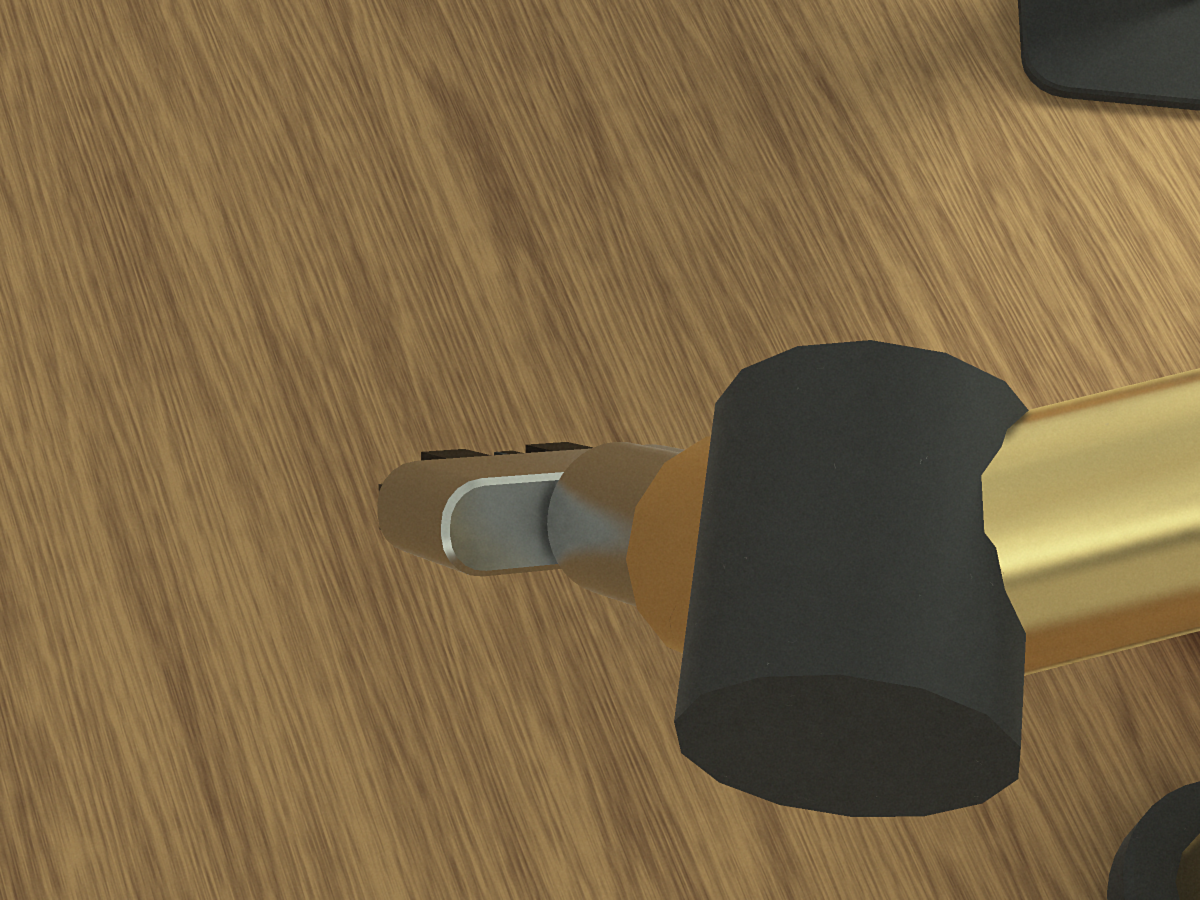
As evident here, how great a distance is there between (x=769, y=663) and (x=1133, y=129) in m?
0.882

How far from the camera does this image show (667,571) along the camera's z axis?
0.639 metres

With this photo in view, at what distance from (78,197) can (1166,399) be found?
0.807m

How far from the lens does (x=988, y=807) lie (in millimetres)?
1137

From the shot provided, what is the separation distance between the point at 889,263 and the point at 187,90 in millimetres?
415

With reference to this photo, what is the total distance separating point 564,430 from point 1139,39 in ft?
1.478

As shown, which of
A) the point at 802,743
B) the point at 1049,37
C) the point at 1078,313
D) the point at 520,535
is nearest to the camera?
the point at 802,743

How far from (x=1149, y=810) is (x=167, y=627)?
0.494 metres

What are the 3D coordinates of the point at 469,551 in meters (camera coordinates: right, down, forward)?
(-0.041, 0.032, 0.721)

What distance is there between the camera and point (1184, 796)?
43.76 inches

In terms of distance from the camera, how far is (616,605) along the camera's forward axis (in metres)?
1.174

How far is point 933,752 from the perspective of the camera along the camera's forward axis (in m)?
0.584

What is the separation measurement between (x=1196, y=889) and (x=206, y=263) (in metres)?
0.614

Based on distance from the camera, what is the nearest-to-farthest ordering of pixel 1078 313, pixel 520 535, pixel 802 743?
pixel 802 743 → pixel 520 535 → pixel 1078 313

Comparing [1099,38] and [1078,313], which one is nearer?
[1078,313]

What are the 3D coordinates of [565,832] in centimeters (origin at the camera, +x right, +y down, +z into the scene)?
(-1.7, 18.6, 111.1)

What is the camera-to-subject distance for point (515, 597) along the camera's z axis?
1.171 m

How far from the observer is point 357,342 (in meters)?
1.239

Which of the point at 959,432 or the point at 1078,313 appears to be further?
the point at 1078,313

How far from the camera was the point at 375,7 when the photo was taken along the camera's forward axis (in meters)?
1.355

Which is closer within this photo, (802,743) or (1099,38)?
(802,743)

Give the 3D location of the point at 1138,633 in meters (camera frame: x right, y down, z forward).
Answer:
(0.142, 0.049, 0.602)

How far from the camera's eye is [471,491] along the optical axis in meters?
0.720
